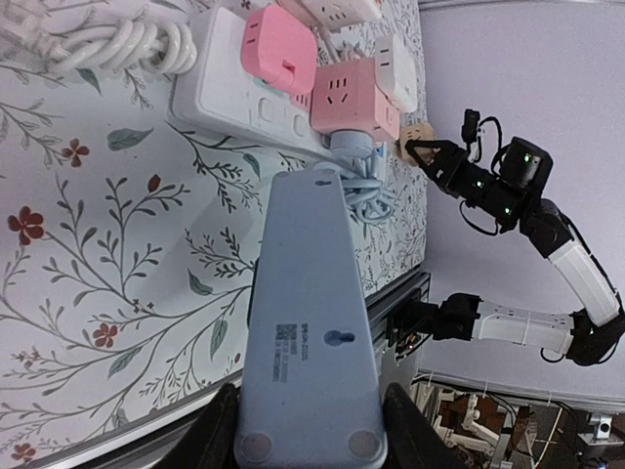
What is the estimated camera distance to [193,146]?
210 mm

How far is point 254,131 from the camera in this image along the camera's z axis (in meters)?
0.220

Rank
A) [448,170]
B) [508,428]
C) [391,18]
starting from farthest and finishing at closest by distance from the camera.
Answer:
[508,428]
[391,18]
[448,170]

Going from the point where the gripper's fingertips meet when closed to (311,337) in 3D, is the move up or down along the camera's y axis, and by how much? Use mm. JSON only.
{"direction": "up", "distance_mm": 19}

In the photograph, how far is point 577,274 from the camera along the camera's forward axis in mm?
392

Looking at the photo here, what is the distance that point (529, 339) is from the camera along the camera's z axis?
1.549 ft

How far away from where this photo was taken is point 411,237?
2.147 feet

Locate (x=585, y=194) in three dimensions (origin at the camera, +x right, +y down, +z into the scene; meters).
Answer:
(0.644, -0.081, 0.591)

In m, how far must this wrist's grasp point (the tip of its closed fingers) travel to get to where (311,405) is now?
0.011

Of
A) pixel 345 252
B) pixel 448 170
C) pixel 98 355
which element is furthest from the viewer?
pixel 448 170

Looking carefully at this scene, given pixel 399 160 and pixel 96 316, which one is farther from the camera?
pixel 399 160

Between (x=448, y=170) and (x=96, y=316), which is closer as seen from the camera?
(x=96, y=316)

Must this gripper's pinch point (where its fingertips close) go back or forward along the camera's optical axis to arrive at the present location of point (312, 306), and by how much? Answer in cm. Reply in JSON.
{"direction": "forward", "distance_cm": 1.7}

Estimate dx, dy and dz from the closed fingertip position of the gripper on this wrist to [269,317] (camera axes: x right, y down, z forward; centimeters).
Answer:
(-1.4, -2.4, 1.4)

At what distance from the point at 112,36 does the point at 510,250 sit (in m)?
0.835

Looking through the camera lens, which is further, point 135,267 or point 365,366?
point 135,267

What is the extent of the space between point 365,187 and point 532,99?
2.062ft

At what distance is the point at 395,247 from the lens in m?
0.566

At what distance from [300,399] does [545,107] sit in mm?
850

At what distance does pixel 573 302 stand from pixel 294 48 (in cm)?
82.5

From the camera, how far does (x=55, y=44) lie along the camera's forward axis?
0.120 m

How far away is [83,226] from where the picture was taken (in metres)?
0.151

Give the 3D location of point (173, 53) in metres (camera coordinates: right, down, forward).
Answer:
(-0.078, -0.100, 0.161)

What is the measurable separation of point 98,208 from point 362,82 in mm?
215

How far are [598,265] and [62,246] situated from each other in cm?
62.7

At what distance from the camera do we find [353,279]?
0.388 feet

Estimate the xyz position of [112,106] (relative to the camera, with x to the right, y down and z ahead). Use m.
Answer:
(-0.112, -0.070, 0.158)
